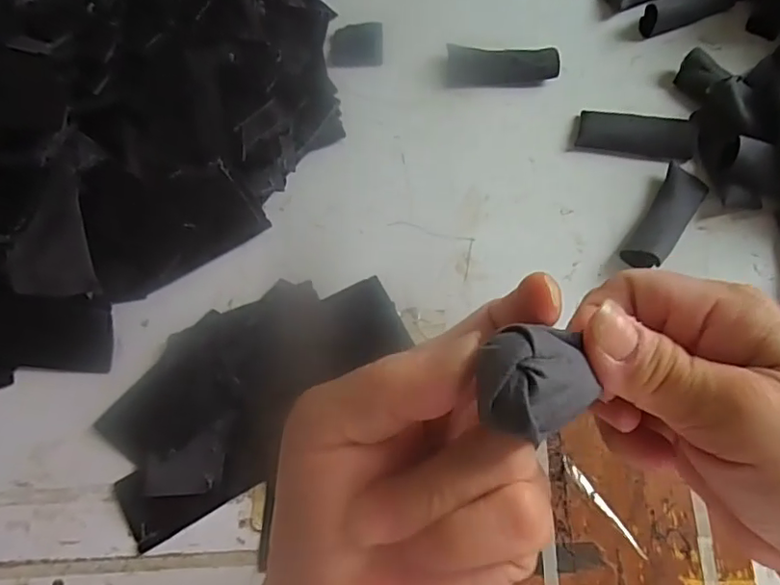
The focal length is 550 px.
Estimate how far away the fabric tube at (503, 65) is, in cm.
53.2
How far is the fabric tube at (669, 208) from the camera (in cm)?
46.5
